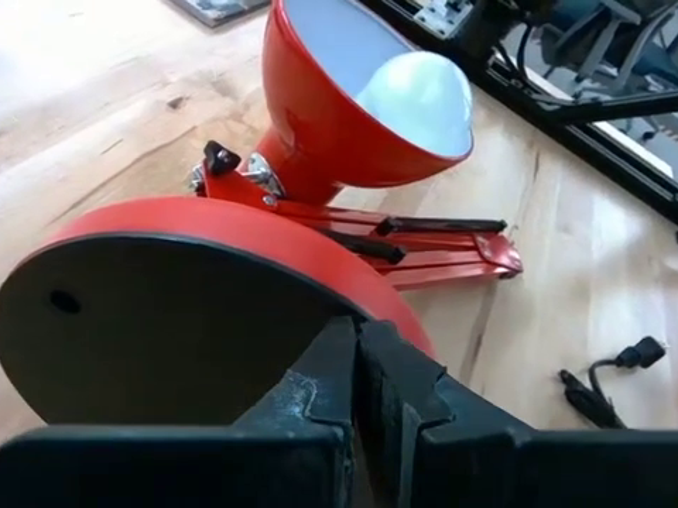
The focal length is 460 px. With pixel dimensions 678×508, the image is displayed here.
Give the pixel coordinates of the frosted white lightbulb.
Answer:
(418, 88)

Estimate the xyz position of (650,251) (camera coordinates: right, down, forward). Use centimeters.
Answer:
(35.0, -0.2, 53.0)

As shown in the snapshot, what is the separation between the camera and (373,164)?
21.9 cm

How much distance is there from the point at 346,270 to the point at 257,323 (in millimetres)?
26

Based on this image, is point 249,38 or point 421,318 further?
point 249,38

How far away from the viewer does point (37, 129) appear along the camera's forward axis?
277mm

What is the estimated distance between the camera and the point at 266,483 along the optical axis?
0.034 m

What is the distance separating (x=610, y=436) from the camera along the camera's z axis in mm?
36

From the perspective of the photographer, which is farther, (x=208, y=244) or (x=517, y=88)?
(x=517, y=88)

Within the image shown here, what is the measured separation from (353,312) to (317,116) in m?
0.122

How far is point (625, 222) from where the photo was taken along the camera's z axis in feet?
1.802

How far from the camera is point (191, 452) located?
0.033 m

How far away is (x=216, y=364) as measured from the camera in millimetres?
122

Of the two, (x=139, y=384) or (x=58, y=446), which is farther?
(x=139, y=384)

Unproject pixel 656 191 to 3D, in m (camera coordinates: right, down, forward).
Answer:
(0.401, -0.079, 0.597)

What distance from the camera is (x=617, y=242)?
1.680 feet

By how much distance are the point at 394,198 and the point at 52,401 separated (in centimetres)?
30.0

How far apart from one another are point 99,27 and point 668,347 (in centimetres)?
56.8
